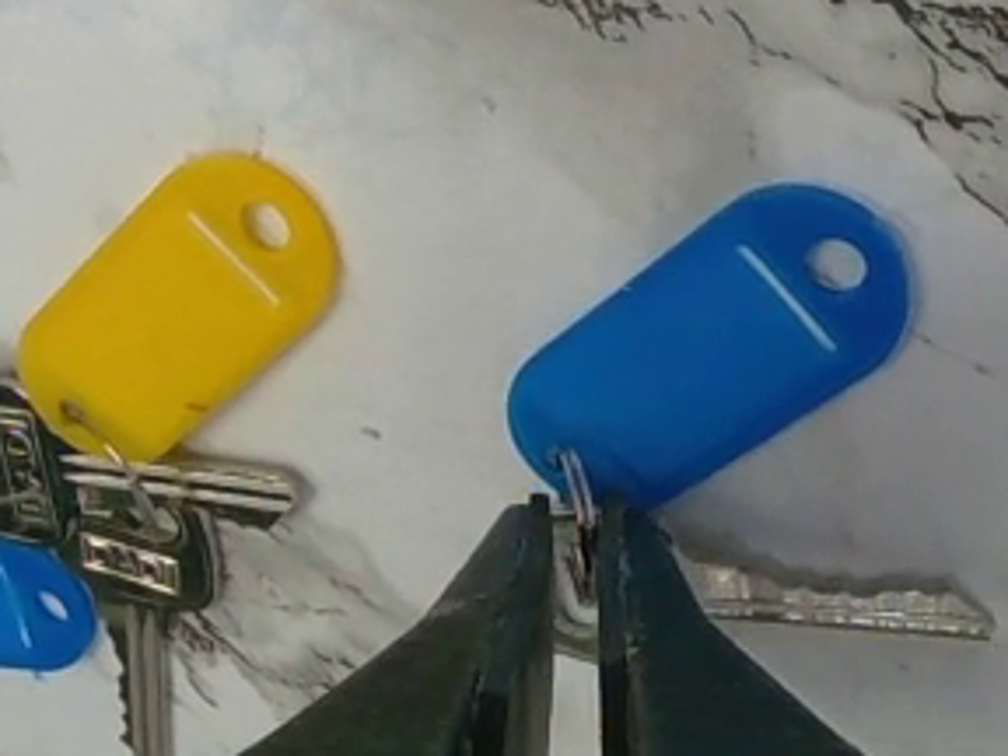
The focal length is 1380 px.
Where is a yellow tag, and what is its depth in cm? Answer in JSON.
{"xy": [215, 274], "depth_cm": 15.3}
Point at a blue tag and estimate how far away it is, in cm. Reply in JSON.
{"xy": [782, 299], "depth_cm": 13.6}
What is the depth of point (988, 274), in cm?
13.0
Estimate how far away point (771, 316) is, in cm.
13.7
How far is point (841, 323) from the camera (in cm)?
13.5
